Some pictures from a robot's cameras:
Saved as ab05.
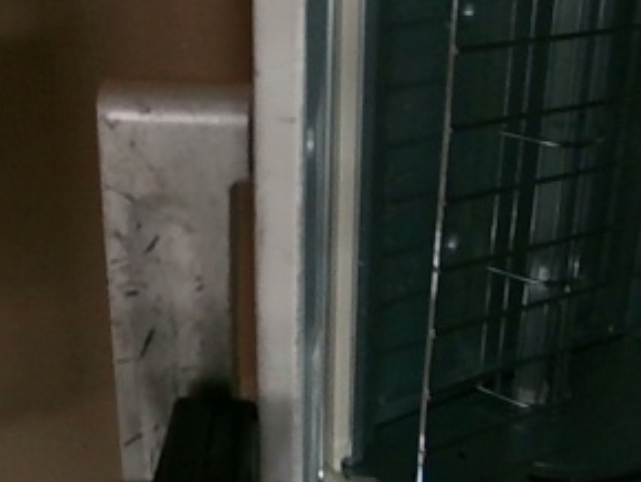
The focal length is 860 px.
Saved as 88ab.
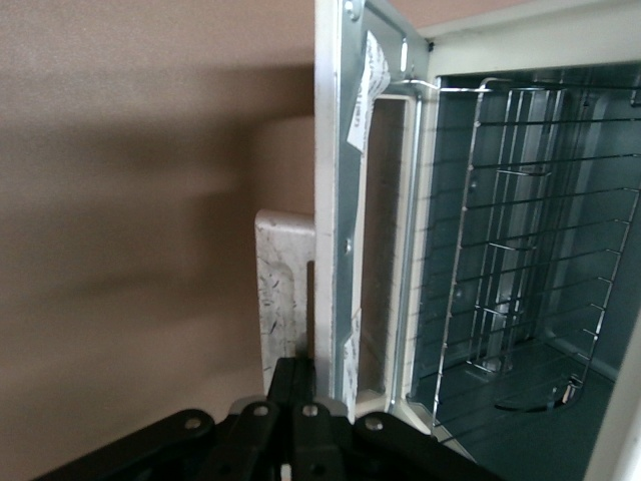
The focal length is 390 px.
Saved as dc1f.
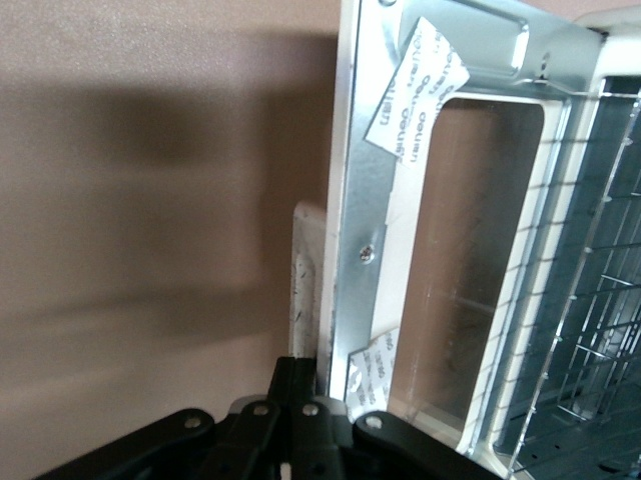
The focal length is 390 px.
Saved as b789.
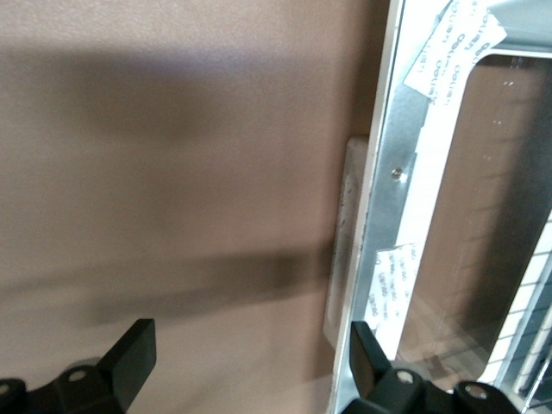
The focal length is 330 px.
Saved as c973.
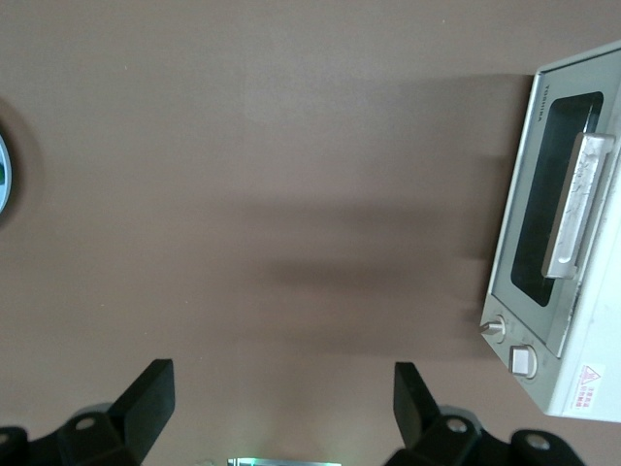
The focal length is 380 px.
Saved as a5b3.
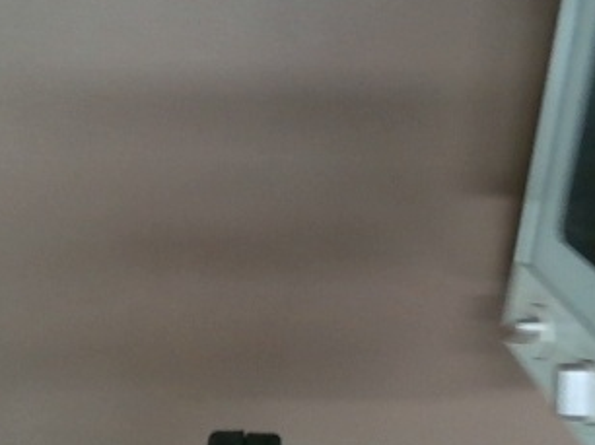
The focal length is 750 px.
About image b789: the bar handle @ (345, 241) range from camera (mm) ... 194
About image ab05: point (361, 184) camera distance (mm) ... 309
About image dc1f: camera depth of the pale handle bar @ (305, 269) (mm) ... 145
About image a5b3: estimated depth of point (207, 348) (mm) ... 570
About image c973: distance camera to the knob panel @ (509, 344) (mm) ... 457
